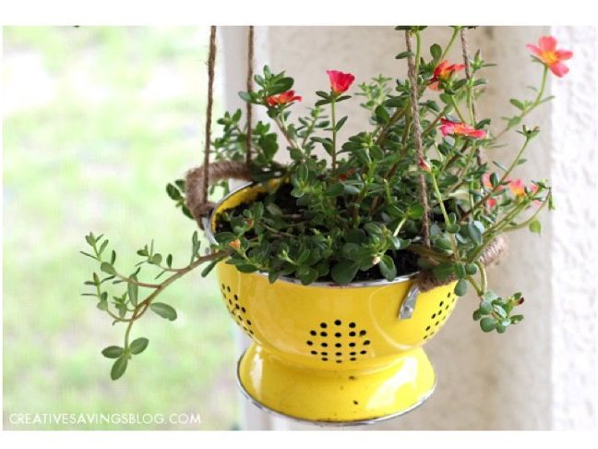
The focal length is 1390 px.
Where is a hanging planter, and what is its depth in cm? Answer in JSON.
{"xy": [348, 234], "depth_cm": 121.3}
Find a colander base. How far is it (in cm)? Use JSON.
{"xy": [337, 387], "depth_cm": 126.4}
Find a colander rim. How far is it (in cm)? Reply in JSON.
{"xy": [293, 280], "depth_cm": 119.2}
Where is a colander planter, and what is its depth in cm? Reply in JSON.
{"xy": [332, 340], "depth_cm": 121.2}
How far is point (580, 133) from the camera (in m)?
1.570
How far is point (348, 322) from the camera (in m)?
1.201
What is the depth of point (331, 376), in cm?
126.8
